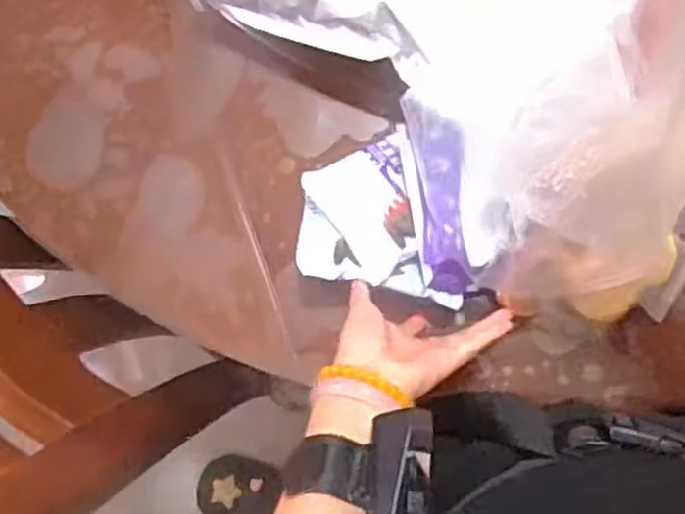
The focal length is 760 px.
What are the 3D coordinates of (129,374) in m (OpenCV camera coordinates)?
(-0.181, 0.100, 0.681)

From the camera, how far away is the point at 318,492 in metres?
0.44

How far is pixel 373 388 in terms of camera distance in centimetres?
48.2

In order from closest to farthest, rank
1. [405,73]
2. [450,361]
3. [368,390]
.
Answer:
[368,390], [450,361], [405,73]

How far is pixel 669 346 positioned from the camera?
0.62 m

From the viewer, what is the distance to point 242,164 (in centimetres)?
67.4

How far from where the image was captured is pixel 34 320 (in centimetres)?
71.1

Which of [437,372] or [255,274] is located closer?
[437,372]

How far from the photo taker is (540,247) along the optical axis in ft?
1.82

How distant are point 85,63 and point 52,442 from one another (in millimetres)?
338

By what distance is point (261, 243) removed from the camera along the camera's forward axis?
0.67m

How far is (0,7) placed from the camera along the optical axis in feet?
2.32

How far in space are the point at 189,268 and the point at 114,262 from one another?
0.07 m

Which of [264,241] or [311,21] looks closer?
[311,21]

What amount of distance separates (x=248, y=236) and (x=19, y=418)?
22.0 centimetres

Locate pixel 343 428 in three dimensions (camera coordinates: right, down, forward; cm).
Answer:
(0.2, 10.2, 46.5)

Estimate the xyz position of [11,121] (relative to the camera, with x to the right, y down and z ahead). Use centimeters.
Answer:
(-29.0, -12.1, 68.9)

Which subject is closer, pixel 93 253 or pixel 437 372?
pixel 437 372

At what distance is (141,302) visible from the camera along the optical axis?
654 mm

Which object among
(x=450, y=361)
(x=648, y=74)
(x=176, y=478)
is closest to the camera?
(x=648, y=74)

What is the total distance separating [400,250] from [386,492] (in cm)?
21.8

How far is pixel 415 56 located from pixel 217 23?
0.21 m

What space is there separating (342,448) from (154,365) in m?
0.29
